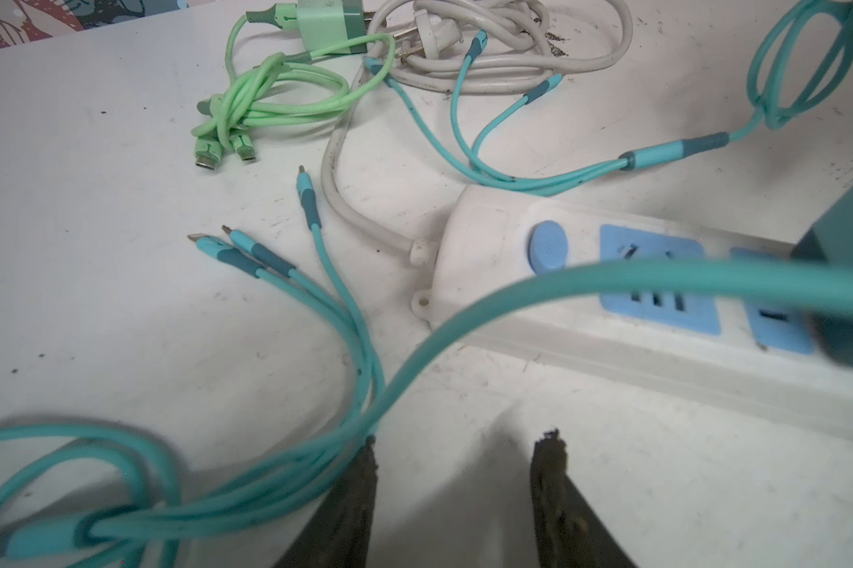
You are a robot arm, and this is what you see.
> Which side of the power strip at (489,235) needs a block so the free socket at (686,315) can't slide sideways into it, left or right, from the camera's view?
right
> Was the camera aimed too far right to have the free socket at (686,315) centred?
no
